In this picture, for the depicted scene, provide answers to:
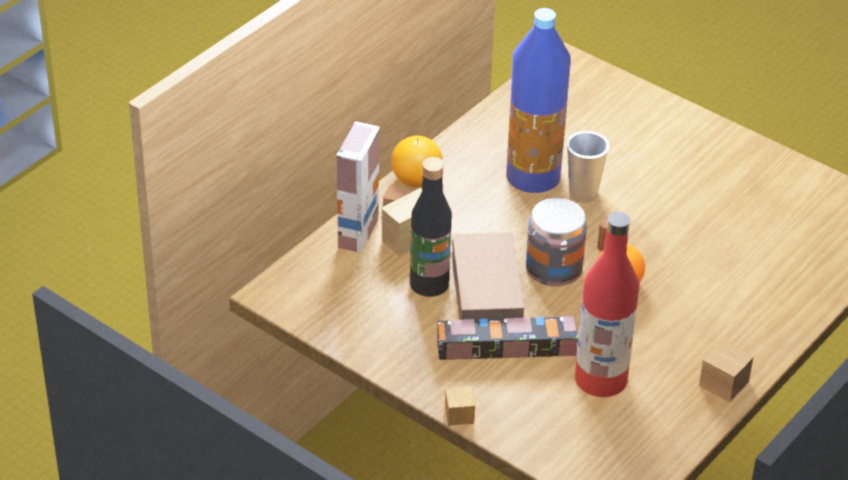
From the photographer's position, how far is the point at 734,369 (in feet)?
9.403

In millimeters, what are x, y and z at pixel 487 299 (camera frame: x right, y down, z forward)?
(92, 86, 2964)

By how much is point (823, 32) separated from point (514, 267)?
1.917m

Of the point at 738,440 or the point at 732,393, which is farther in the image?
the point at 738,440

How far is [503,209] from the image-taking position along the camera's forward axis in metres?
3.190

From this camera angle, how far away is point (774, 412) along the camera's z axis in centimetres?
379.4

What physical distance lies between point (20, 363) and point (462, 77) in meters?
1.001

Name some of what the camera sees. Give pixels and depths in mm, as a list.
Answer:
- cup (586, 164): 3143 mm
- bottle (431, 234): 2956 mm

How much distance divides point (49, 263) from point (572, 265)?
1402 millimetres

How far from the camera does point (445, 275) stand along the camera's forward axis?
302.4 cm

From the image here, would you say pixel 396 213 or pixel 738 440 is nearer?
pixel 396 213

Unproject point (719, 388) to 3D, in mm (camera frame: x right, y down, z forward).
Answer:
(416, 209, 2888)

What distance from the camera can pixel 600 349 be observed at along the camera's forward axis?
283.1 cm

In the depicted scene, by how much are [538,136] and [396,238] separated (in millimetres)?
273

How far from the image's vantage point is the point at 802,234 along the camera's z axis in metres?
3.161

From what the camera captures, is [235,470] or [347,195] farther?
[347,195]

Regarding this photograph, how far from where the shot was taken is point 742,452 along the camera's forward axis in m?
3.718

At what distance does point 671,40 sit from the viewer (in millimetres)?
4655
